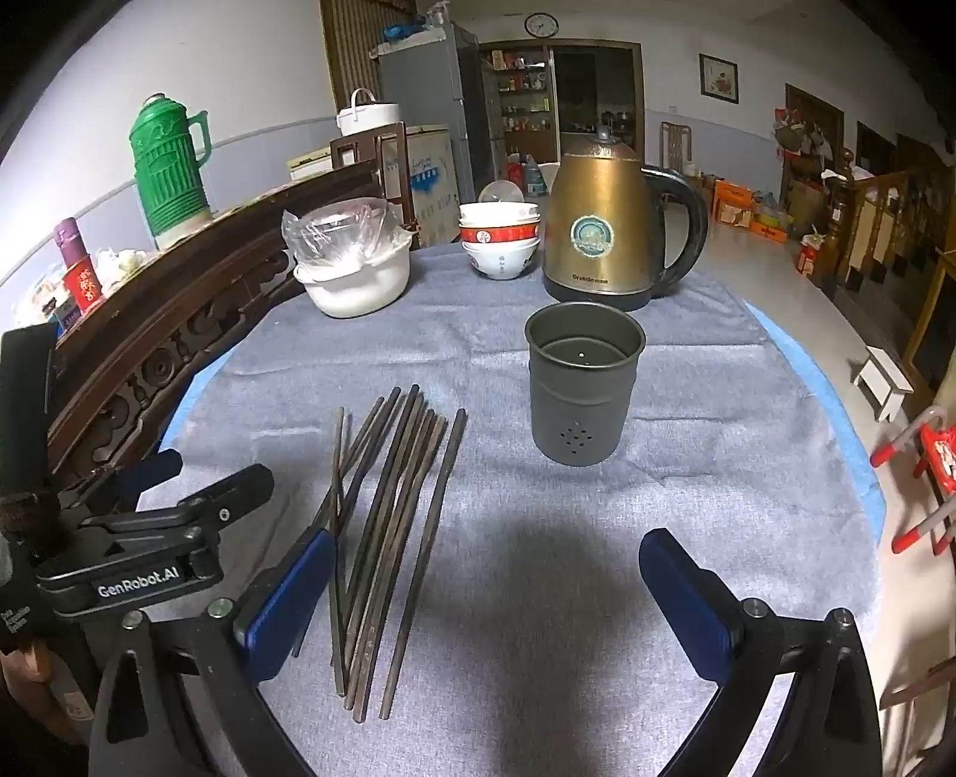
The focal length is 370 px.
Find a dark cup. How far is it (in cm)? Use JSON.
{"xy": [585, 349], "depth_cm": 27.0}
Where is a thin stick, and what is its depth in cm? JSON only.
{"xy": [456, 435], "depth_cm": 30.8}
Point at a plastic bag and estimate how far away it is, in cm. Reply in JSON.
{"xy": [346, 235], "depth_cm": 40.1}
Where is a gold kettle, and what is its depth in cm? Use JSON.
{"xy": [605, 203], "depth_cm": 34.6}
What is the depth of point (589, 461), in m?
0.271
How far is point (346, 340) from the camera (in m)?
0.445
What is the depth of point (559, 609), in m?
0.202
